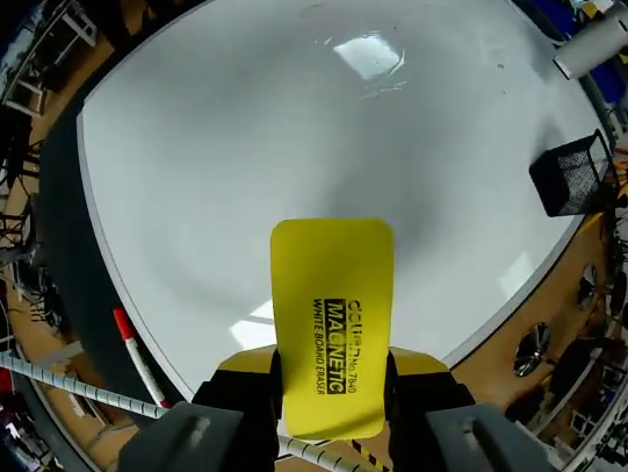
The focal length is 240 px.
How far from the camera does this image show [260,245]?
20.5 centimetres

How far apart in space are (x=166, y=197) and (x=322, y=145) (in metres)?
0.16

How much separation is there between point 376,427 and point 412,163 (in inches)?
8.10

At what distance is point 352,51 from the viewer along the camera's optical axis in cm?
20.8

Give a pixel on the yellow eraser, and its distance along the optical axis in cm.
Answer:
(334,307), 9.6 cm

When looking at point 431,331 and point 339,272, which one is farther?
point 431,331

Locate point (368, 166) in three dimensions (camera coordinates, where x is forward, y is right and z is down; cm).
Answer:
(20.4, 4.7, -6.1)

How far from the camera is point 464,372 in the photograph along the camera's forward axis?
0.96 meters

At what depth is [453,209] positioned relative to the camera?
0.20 m

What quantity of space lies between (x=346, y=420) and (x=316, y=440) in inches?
0.85

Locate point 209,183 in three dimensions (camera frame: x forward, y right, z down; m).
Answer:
(0.208, -0.097, -0.049)

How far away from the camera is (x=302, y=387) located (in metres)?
0.10

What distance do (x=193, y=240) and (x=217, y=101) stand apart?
0.14 metres

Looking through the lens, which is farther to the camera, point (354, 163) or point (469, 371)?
point (469, 371)

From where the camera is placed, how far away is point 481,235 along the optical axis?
20.0 cm

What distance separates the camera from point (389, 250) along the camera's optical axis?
0.10 metres

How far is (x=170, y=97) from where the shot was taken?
0.21 m

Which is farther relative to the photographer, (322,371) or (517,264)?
(517,264)
